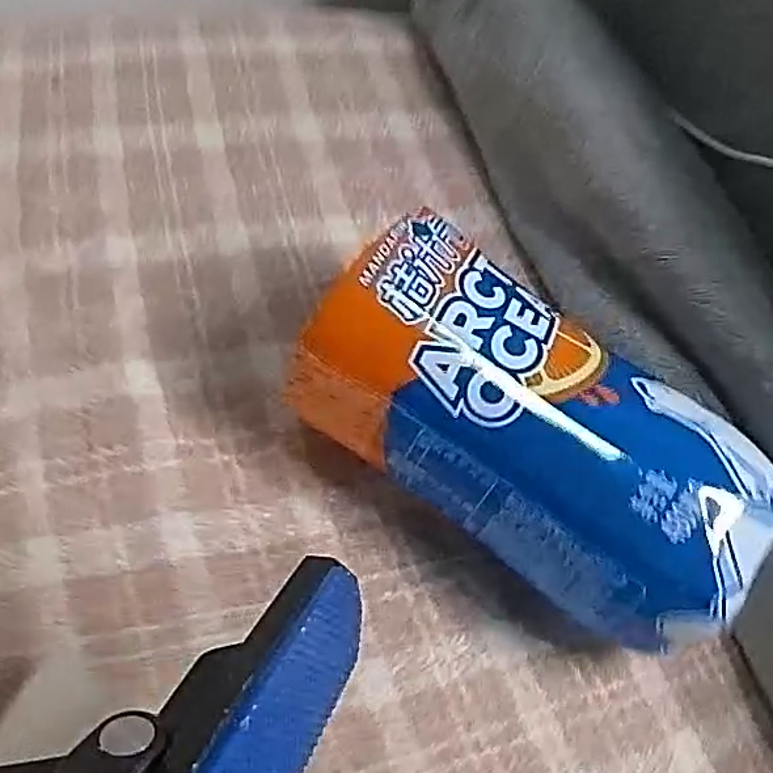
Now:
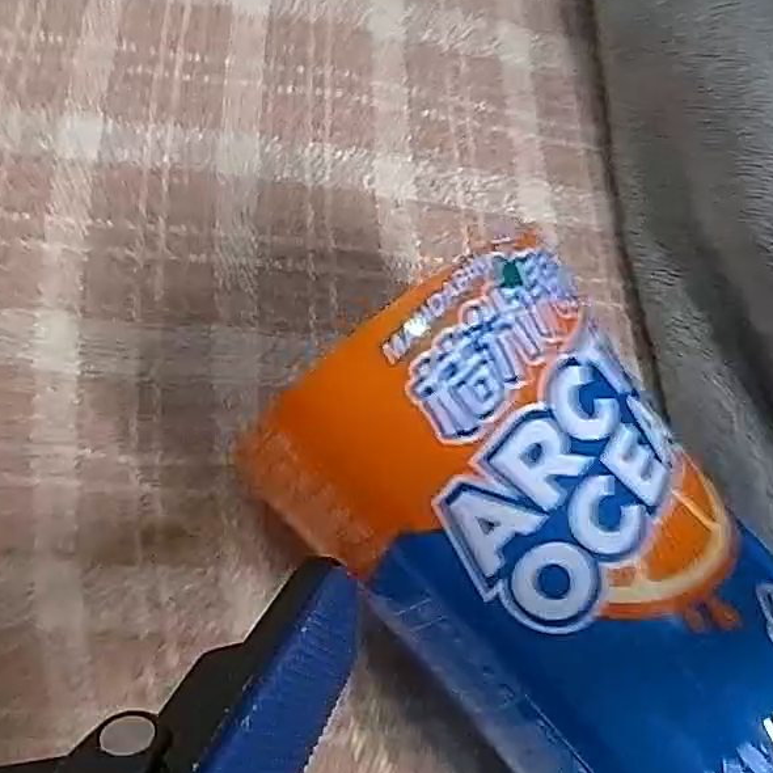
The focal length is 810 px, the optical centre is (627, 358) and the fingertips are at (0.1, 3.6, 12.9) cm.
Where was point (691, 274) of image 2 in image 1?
[564, 239]
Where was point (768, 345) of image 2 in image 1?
[631, 268]
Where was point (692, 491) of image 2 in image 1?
[569, 331]
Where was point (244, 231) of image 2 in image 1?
[251, 283]
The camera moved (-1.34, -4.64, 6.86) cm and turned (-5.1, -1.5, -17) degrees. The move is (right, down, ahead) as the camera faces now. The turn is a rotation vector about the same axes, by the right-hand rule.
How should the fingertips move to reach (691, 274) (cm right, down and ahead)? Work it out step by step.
Match in image 1: (564, 239)
Lens distortion: small
Without the rotation = (564, 239) rotated by (5.1, 1.5, 17) degrees = (633, 155)
Parallax in y = 155 - 274 = -119 px
Pixels from centre = 155 - 358 = -203 px
Depth = (focal length · move down - pixels from centre · move ahead) / parallax = (810 · (-4.64) - (-203) · 6.86) / (-119) = (-3758.4 - (-1392.58)) / (-119) = -2365.82 / (-119) = 19.9 cm
Right of the camera = (x - centre x) · depth / focal length = (691 - 627) · 19.9 / 810 = 1.6 cm
Down from the camera = (y - centre y) · depth / focal length = (274 - 358) · 19.9 / 810 = -2.1 cm
From the fingertips = (right, down, depth) - fingertips = (1.6, -2.1, 19.9) - (0.1, 3.6, 12.9) = (1.5, -5.7, 7.0) cm
If I closed now, would that point be between the fingertips? no
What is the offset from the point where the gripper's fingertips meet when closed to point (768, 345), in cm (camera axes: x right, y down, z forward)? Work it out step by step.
Match in image 1: (631, 268)
Lens distortion: small
Without the rotation = (631, 268) rotated by (5.1, 1.5, 17) degrees = (689, 203)
Parallax in y = 203 - 345 = -142 px
Pixels from centre = 203 - 358 = -155 px
Depth = (focal length · move down - pixels from centre · move ahead) / parallax = (810 · (-4.64) - (-155) · 6.86) / (-142) = (-3758.4 - (-1063.3)) / (-142) = -2695.1 / (-142) = 19.0 cm
Right of the camera = (x - centre x) · depth / focal length = (768 - 627) · 19.0 / 810 = 3.3 cm
Down from the camera = (y - centre y) · depth / focal length = (345 - 358) · 19.0 / 810 = -0.3 cm
From the fingertips = (right, down, depth) - fingertips = (3.3, -0.3, 19.0) - (0.1, 3.6, 12.9) = (3.2, -3.9, 6.1) cm
If I closed now, would that point be between the fingertips? no
